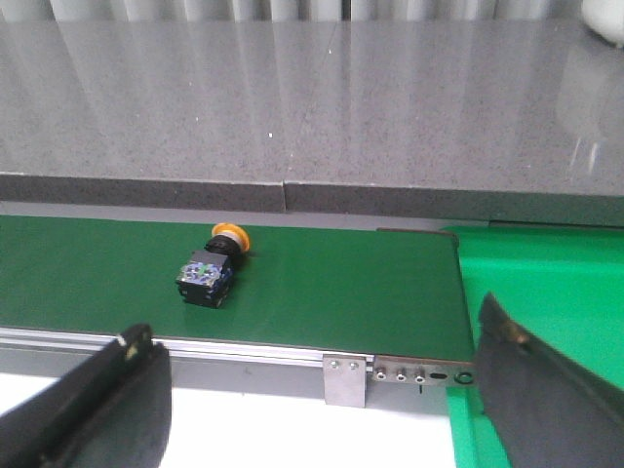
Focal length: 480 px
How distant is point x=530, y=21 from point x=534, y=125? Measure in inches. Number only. 18.3
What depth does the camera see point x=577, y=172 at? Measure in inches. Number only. 19.9
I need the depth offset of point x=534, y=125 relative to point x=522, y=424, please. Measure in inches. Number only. 19.6
